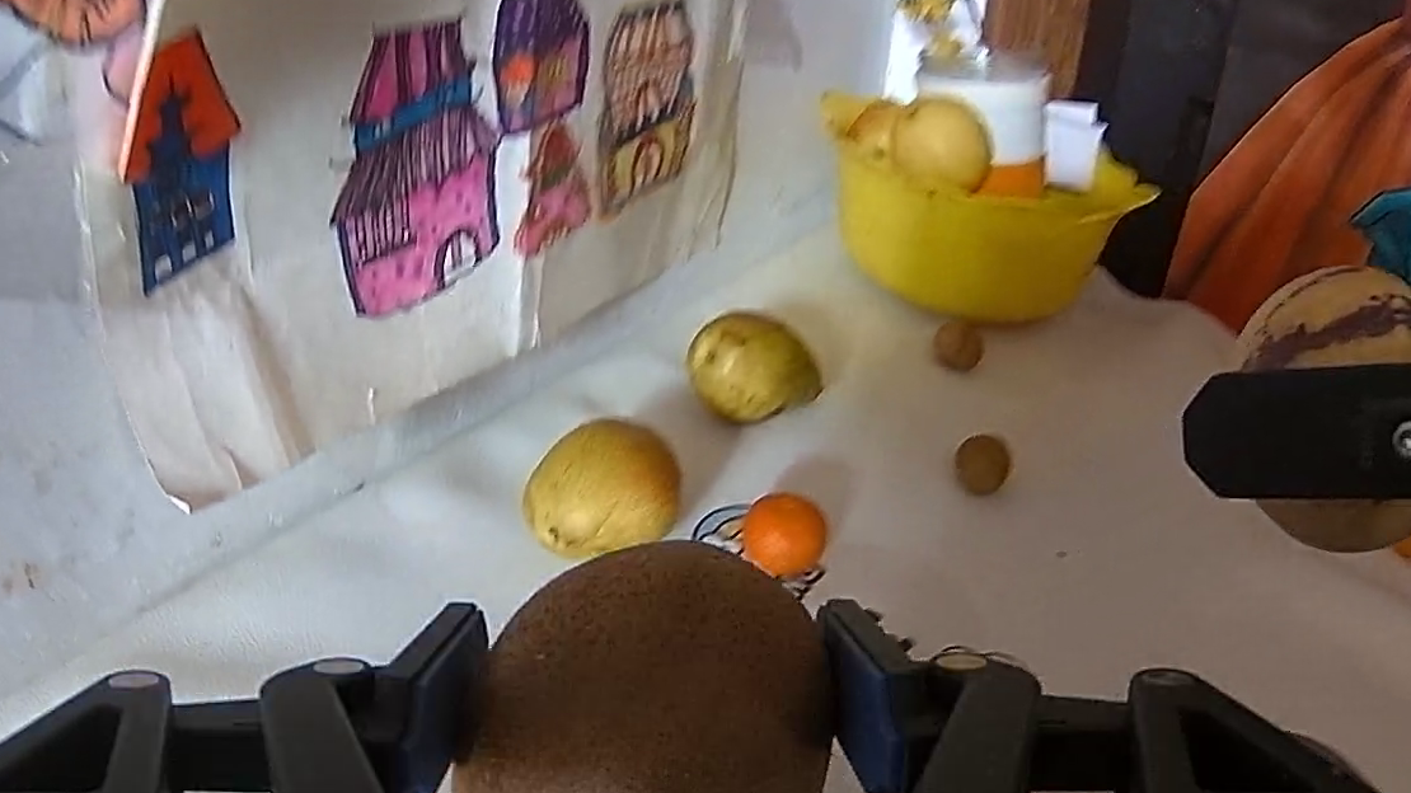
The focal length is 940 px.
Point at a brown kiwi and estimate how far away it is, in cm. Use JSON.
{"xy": [656, 691], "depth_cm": 11.8}
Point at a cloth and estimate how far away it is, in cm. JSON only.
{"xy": [1101, 566], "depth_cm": 38.4}
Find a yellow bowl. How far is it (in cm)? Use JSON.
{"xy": [946, 250], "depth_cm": 51.8}
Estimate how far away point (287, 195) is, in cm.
30.4
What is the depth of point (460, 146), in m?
0.358
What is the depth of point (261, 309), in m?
0.312
